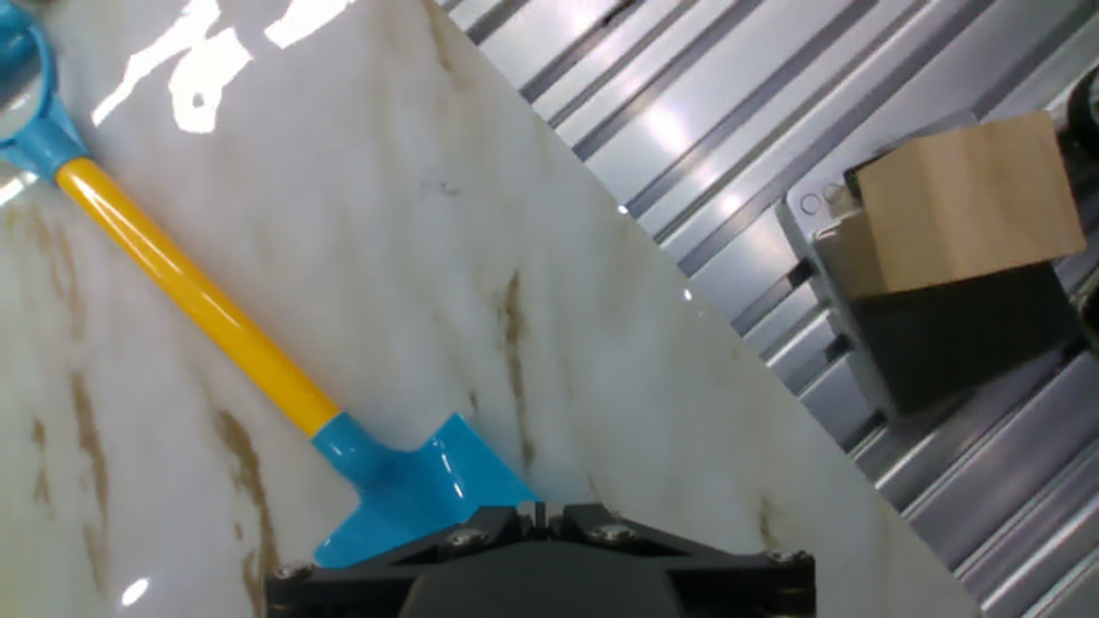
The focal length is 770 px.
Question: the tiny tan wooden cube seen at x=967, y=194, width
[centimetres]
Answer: 5.9cm

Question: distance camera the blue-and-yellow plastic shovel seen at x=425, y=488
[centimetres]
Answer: 36.9cm

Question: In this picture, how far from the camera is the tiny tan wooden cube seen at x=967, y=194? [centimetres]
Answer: 31.2cm

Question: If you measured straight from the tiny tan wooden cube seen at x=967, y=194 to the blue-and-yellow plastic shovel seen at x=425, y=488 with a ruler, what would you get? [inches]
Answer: 10.6in

